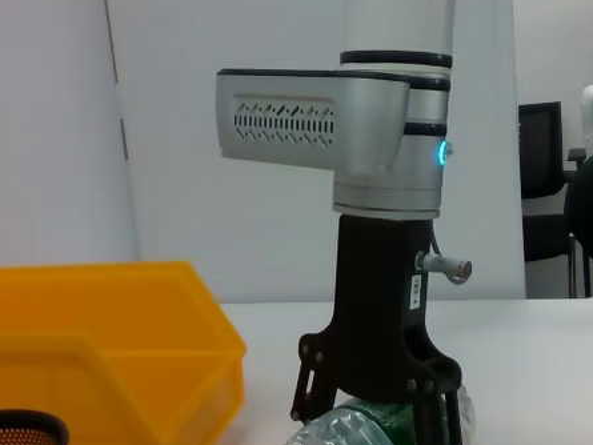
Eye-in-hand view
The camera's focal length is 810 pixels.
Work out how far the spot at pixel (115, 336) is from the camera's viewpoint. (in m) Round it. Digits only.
0.53

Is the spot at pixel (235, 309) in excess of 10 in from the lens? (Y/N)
Y

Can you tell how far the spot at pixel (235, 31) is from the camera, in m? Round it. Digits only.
0.77

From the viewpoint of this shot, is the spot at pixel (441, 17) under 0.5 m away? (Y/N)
Y

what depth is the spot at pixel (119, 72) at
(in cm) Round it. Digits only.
80

